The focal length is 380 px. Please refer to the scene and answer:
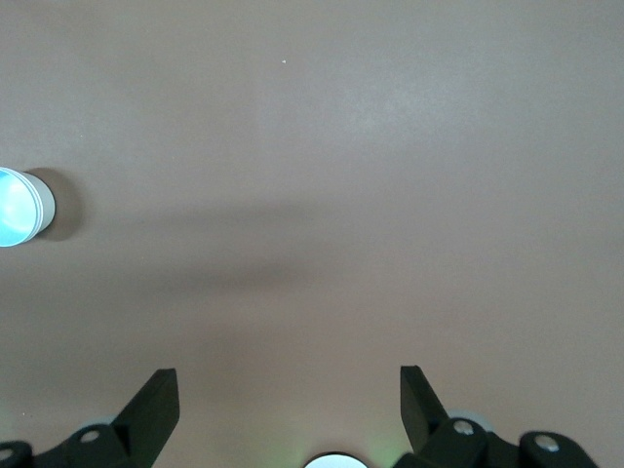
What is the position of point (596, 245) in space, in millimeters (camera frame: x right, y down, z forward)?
(447, 15, 592)

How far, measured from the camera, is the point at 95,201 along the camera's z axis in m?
0.613

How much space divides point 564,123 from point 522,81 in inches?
3.54

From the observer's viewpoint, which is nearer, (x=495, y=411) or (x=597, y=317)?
(x=597, y=317)

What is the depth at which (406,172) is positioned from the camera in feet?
1.910

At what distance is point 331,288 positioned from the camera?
2.053ft

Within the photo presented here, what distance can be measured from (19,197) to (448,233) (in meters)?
0.687

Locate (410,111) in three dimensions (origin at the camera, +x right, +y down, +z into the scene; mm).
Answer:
(144, -186, 563)

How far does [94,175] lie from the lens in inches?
23.80

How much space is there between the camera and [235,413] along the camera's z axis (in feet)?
2.243

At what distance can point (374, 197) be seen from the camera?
592mm

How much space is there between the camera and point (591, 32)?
1.737 feet

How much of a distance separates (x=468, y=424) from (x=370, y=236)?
0.508m

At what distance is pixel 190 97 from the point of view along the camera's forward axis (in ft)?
1.880

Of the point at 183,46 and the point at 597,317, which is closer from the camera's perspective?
the point at 183,46

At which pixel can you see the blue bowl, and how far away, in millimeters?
[15, 207], 601 millimeters

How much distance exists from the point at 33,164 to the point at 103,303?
0.254 meters
